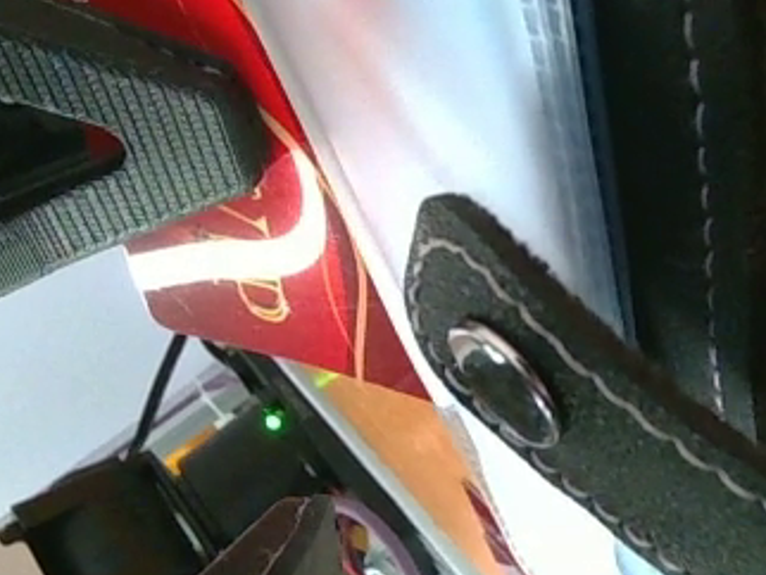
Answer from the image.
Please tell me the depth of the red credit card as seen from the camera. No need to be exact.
126 millimeters
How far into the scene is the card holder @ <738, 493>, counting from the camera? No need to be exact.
54 millimeters
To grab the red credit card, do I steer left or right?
left
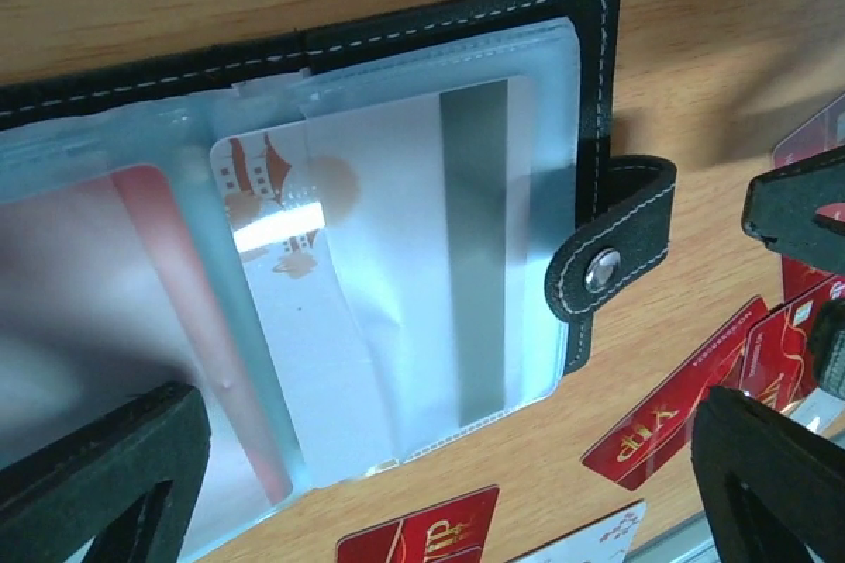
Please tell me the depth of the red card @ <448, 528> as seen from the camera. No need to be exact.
177 millimeters
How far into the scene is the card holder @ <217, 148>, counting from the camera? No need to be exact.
79 millimeters
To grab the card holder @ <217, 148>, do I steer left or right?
left
